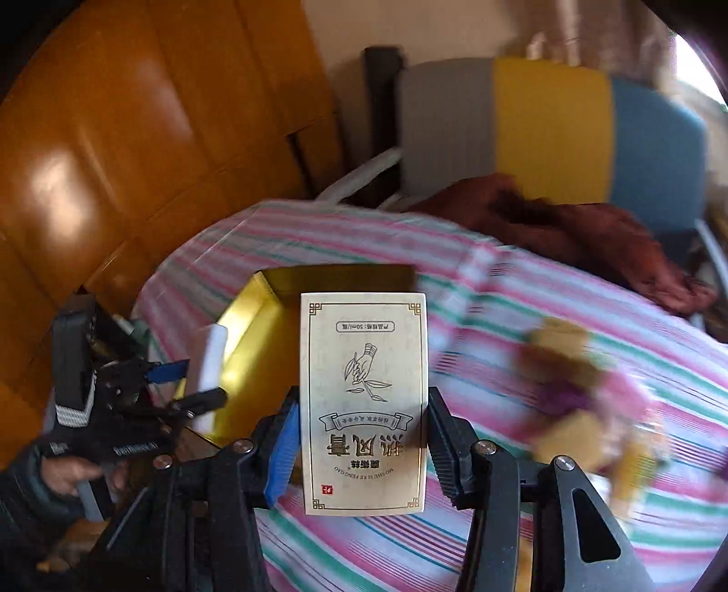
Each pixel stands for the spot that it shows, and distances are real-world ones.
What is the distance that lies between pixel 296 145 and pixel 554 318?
1.247 meters

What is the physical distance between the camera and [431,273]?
1.309 feet

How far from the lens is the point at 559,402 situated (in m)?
0.205

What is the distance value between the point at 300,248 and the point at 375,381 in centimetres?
48.5

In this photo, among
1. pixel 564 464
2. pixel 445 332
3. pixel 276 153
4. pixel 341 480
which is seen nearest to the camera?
pixel 564 464

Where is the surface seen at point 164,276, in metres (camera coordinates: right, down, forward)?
(-0.615, -0.133, 0.705)

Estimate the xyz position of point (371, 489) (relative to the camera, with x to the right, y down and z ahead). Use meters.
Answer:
(0.004, 0.073, 0.104)

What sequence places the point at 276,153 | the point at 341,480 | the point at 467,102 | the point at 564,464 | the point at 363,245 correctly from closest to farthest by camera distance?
the point at 564,464
the point at 341,480
the point at 363,245
the point at 467,102
the point at 276,153

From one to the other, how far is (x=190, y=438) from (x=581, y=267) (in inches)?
26.34

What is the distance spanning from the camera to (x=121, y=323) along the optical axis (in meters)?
0.533

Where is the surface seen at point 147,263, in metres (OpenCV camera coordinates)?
(-0.750, -0.195, 0.754)

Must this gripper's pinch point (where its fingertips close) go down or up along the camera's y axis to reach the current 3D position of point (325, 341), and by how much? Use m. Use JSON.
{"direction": "up", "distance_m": 0.027}

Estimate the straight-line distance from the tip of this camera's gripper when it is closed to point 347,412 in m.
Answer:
0.021

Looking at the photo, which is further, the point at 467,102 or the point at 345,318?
the point at 467,102

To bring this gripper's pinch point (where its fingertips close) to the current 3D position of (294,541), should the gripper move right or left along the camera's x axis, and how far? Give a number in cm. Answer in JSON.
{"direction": "left", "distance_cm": 6.7}

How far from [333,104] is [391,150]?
0.585m

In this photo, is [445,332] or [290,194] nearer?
[445,332]

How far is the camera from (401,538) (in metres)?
0.189

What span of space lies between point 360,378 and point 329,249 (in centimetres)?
43.6

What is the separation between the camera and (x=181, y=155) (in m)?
0.713

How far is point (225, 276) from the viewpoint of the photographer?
567 mm

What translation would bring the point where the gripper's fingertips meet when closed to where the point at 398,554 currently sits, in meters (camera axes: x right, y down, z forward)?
(0.031, 0.169, 0.049)

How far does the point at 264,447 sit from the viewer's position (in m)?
0.080

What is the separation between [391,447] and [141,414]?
0.193m

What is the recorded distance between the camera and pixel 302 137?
3.566ft

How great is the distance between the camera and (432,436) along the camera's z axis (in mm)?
99

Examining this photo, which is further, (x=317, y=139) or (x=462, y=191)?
(x=317, y=139)
